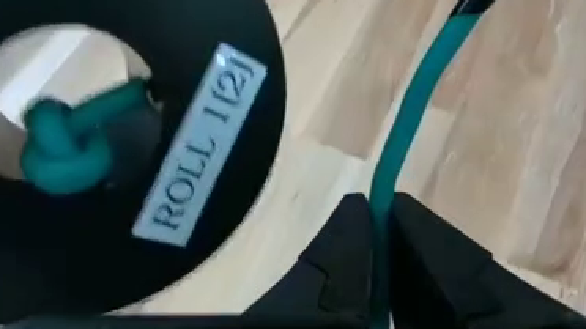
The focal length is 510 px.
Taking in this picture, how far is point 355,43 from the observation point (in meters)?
0.348

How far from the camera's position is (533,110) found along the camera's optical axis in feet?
1.030

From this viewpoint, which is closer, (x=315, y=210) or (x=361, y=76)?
(x=315, y=210)

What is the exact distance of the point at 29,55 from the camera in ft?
1.186

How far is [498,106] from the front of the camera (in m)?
0.318

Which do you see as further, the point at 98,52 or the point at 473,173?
the point at 98,52

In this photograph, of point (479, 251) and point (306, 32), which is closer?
point (479, 251)

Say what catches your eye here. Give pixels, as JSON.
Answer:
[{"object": "teal cord", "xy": [421, 106]}]

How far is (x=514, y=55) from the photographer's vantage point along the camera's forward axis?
0.333 metres

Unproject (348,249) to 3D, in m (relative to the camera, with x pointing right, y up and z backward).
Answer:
(0.009, -0.013, -0.078)

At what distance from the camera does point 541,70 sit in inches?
12.89

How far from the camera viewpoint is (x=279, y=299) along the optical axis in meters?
0.064

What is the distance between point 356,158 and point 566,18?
18.8cm

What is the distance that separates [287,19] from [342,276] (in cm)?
31.5

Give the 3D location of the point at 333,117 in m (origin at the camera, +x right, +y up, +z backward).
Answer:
(0.026, 0.030, -0.323)

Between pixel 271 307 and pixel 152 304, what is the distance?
239 mm

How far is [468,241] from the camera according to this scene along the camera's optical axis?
80 mm
